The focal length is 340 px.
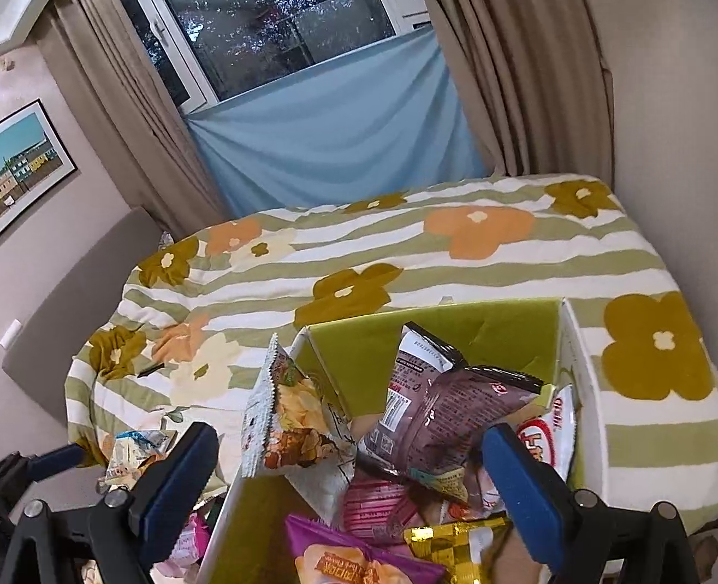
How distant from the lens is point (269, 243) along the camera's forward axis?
115.6cm

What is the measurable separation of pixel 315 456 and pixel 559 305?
21.5cm

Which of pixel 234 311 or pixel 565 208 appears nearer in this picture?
pixel 565 208

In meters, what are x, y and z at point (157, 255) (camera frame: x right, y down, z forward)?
(-0.870, -0.180, 1.270)

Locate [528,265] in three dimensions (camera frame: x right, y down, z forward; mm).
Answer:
(387, -70, 699)

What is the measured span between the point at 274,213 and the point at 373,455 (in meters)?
1.29

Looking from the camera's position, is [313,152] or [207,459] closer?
[207,459]

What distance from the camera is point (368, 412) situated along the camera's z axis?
13.92 inches

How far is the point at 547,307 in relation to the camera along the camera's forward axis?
0.785 feet

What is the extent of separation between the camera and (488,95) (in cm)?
94.6

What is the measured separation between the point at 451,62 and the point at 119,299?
1.60 m

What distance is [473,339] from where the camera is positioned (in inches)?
11.21

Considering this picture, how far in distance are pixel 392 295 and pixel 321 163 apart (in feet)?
3.01

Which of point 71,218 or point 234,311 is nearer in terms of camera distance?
point 234,311

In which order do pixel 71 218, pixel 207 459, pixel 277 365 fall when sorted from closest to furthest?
pixel 207 459 → pixel 277 365 → pixel 71 218

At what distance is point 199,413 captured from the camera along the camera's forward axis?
1.542 feet

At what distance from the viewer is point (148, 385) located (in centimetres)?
86.6

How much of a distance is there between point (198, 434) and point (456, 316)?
23.2cm

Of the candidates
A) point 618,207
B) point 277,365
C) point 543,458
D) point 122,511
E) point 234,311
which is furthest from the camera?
point 234,311

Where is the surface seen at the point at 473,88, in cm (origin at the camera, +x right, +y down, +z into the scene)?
(38.1, -69.3, 93.3)

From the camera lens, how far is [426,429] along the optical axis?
19.2 centimetres

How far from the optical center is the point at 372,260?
88.3 centimetres

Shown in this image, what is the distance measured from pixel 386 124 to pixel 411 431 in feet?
4.39
